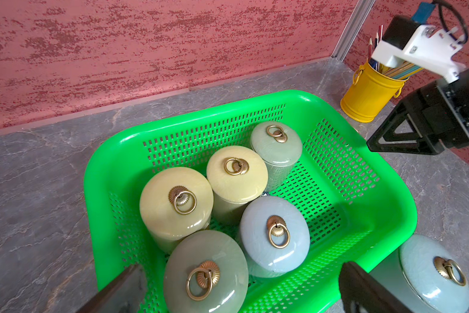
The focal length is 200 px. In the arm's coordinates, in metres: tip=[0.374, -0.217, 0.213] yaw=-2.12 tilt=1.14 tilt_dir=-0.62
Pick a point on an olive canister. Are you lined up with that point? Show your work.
Olive canister: at (205, 282)
Where the gripper would land if it went straight down: (221, 299)
Offset right in the image ≈ -0.015 m
Offset up in the image ≈ 0.012 m
Image right, in the arm's axes = (cos(yaw), sin(yaw)) = (cos(-2.12), sin(-2.12)) = (-0.522, -0.853)
Image up, in the arm's axes = (-sin(yaw), cos(yaw)) = (0.853, -0.522)
Move = offset right × image right + offset up × image up = -0.015 × (-0.522, -0.853) + 0.012 × (0.853, -0.522) = (0.018, 0.007) m
New position = tip + move = (0.374, -0.217) + (0.018, 0.007) = (0.392, -0.210) m
Distance to move = √(0.018² + 0.007²) = 0.019 m
Lined up (within 0.02 m)? 0.019 < 0.02, so yes
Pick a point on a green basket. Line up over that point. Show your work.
Green basket: at (394, 203)
Where the gripper would land if it went straight down: (221, 299)
Offset right in the image ≈ 0.233 m
Offset up in the image ≈ 0.108 m
Image right, in the arm's axes = (cos(yaw), sin(yaw)) = (cos(-2.12), sin(-2.12)) = (-0.522, -0.853)
Image up, in the arm's axes = (-sin(yaw), cos(yaw)) = (0.853, -0.522)
Move = offset right × image right + offset up × image up = 0.233 × (-0.522, -0.853) + 0.108 × (0.853, -0.522) = (-0.030, -0.255) m
New position = tip + move = (0.374, -0.217) + (-0.030, -0.255) = (0.344, -0.472) m
Distance to move = √((-0.030)² + (-0.255)²) = 0.257 m
Already lined up (within 0.02 m)? 0.257 ≥ 0.02, so no
